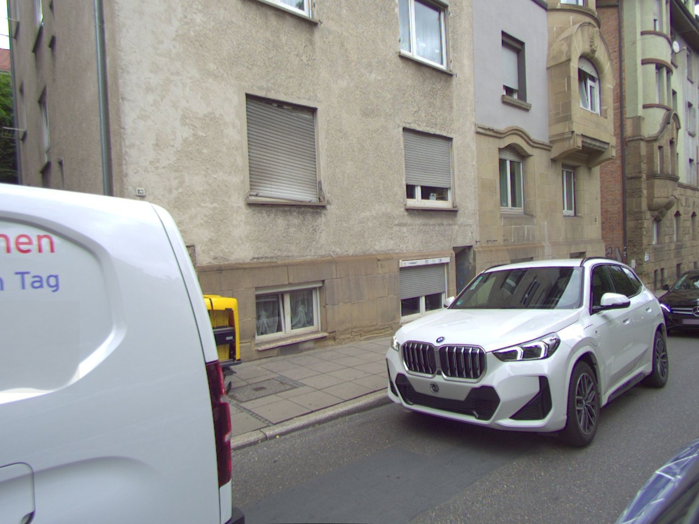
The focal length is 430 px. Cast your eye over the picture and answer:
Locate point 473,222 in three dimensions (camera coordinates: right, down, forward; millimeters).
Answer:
(3112, -949, 11165)

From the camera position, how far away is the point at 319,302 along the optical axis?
792 cm

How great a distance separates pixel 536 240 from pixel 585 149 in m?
4.79

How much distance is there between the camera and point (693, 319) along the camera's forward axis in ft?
31.2

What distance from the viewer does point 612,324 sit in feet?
14.4

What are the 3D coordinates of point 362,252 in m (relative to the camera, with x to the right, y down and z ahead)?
(0.26, -0.18, 8.53)

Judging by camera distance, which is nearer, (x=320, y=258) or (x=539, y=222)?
(x=320, y=258)

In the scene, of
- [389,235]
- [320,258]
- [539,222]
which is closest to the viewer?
[320,258]

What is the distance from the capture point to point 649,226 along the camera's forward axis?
68.7ft

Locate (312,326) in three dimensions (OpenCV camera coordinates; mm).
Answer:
(-680, 1130, 7872)

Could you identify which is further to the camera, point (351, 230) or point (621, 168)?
point (621, 168)

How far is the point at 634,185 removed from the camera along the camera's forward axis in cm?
2092

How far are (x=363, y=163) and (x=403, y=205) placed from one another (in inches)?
55.0

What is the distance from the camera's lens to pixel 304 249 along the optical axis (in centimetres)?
755

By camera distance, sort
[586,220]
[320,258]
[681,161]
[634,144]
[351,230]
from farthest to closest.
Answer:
[681,161] > [634,144] > [586,220] > [351,230] > [320,258]

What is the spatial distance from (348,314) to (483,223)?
521 cm

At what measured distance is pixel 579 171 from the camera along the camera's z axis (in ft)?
53.4

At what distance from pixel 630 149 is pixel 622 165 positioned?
735mm

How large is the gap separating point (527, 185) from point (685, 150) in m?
18.8

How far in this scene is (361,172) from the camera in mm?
8514

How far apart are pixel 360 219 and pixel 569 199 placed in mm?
10578

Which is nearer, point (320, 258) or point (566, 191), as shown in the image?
point (320, 258)

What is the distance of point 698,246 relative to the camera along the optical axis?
27.8 meters
